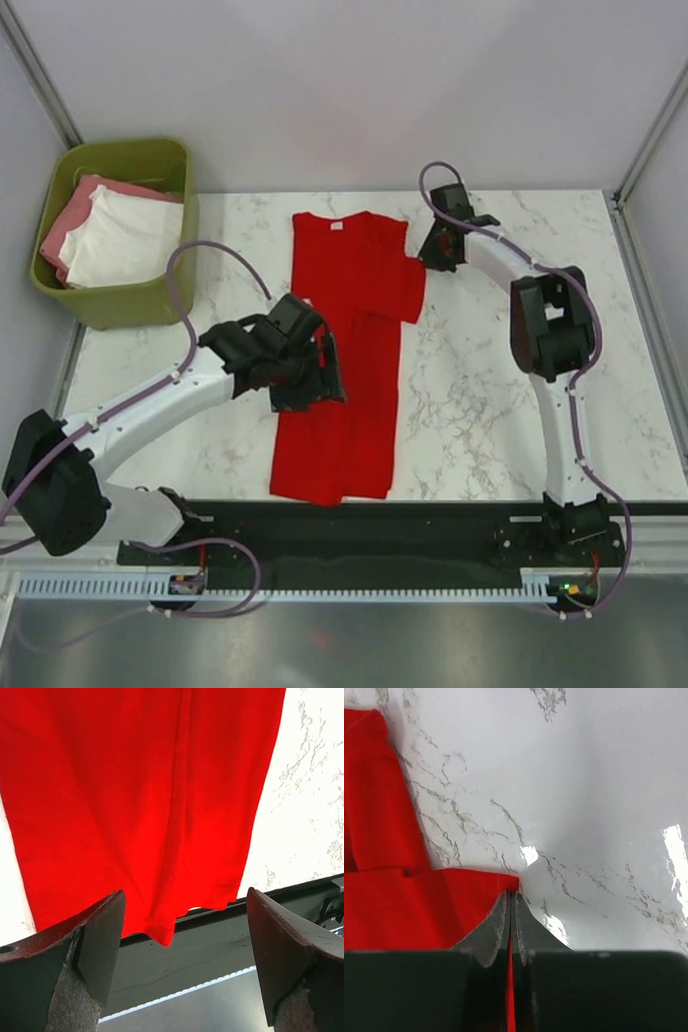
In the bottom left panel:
What's the fingertip-to-target distance if the target is the red hem at pixel 162,930 in centimetres?
15.0 cm

